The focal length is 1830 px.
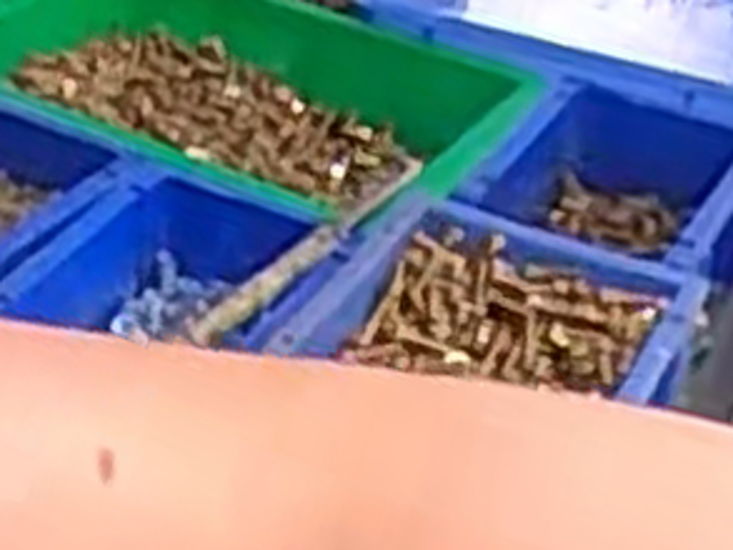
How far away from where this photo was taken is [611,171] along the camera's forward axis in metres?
0.835

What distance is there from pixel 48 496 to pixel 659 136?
0.584m

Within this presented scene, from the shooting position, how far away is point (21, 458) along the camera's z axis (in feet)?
0.900

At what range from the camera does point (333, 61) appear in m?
0.876

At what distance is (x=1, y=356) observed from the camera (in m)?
0.286

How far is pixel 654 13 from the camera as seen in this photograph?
1046 mm

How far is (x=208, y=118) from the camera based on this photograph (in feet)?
2.834

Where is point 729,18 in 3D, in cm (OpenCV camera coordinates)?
(20.3, -14.4, 104.1)

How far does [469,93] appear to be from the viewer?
33.27 inches

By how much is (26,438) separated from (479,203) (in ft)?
1.541

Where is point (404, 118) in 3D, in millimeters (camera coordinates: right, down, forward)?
(17, -73, 861)

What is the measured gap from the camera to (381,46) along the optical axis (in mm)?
870

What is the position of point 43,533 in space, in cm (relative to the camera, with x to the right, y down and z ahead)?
(-4.9, 3.9, 27.4)

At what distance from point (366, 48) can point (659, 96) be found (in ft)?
0.465

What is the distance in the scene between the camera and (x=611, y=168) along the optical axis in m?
0.835
